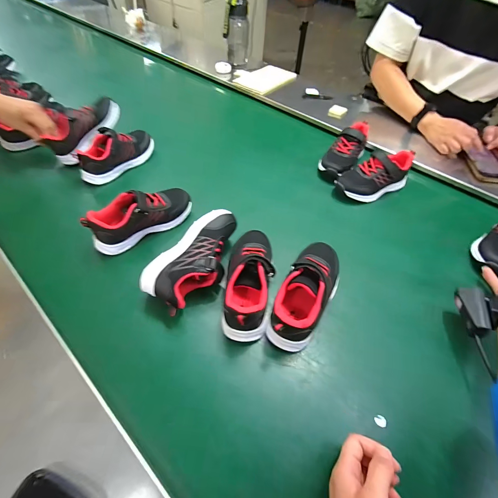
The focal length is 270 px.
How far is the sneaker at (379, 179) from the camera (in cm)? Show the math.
Edge pixels: (336, 187), (413, 152)
True size across the view ≈ 19.0 cm
Size in pixels = √((413 − 336)² + (187 − 152)²) = 85 px
Distance from the camera = focal length × true size ÷ size in pixels = 270 × 19.0 ÷ 85 = 60.4 cm
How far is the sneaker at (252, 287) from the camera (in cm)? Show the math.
Edge pixels: (256, 230), (240, 342)
True size across the view ≈ 17.9 cm
Size in pixels = √((256 − 240)² + (342 − 230)²) = 113 px
Distance from the camera = focal length × true size ÷ size in pixels = 270 × 17.9 ÷ 113 = 42.8 cm
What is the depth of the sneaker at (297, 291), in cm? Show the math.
Edge pixels: (330, 246), (276, 347)
True size across the view ≈ 17.7 cm
Size in pixels = √((330 − 276)² + (347 − 246)²) = 115 px
Distance from the camera = focal length × true size ÷ size in pixels = 270 × 17.7 ÷ 115 = 41.6 cm
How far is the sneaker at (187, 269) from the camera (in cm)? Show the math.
Edge pixels: (146, 294), (232, 214)
True size across the view ≈ 19.2 cm
Size in pixels = √((232 − 146)² + (294 − 214)²) = 117 px
Distance from the camera = focal length × true size ÷ size in pixels = 270 × 19.2 ÷ 117 = 44.3 cm
